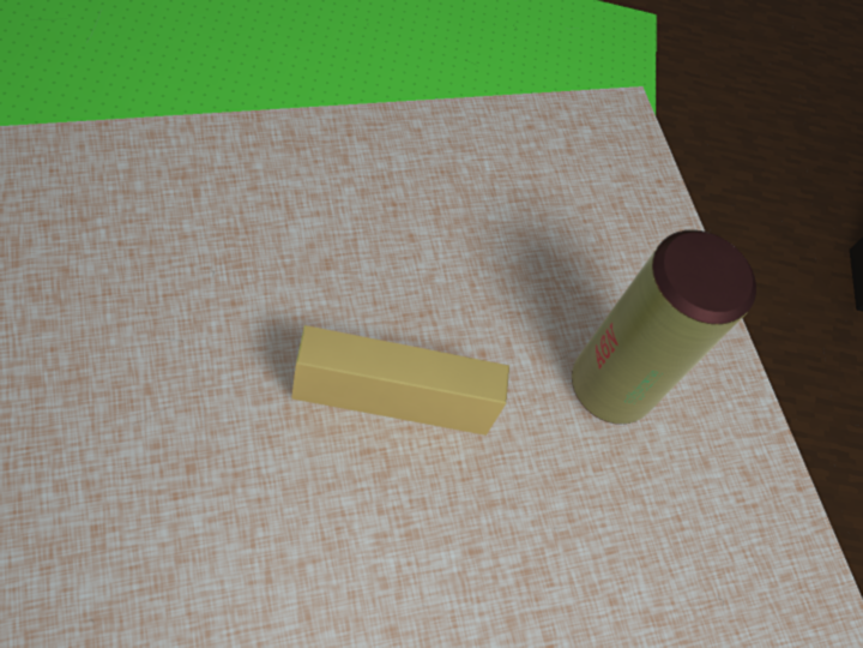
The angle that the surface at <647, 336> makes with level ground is 90 degrees.
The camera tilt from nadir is 30 degrees.
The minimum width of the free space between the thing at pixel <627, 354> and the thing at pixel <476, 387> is 51 millimeters.
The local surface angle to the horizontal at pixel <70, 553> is 0 degrees.
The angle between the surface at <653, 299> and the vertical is 0 degrees.
